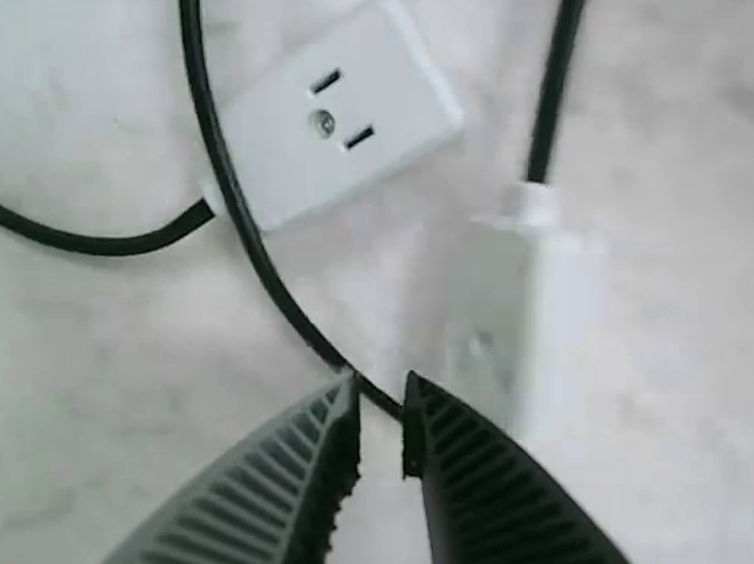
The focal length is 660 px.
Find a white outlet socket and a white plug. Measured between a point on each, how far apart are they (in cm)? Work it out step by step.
White outlet socket: pixel (339, 121), depth ~ 11.4 cm
White plug: pixel (530, 312), depth ~ 13.2 cm
Gap in the image plane ~ 5.0 cm
Depth gap = 13.2 - 11.4 = 1.8 cm
Straight-line distance = sqrt(gap in the image plane**2 + depth gap**2) = sqrt(5.0**2 + 1.8**2) = 5.3 cm
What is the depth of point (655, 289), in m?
0.128
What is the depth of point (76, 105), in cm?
13.8
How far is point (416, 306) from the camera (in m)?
0.137
